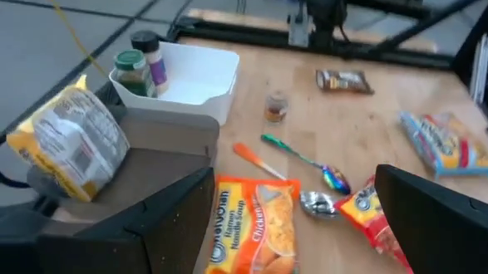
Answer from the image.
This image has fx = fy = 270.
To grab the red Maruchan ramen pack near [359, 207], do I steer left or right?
right
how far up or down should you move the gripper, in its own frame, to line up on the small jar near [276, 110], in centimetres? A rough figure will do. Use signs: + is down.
8
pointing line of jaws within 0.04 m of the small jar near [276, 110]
nope
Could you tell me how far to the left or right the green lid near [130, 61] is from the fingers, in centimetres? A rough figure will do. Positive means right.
-22
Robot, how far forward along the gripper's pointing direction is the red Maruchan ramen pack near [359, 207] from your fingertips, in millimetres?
195
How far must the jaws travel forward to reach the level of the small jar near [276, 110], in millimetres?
358
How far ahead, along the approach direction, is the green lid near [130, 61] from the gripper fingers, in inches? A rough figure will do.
13
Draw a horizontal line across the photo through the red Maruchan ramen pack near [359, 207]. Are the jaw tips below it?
nope
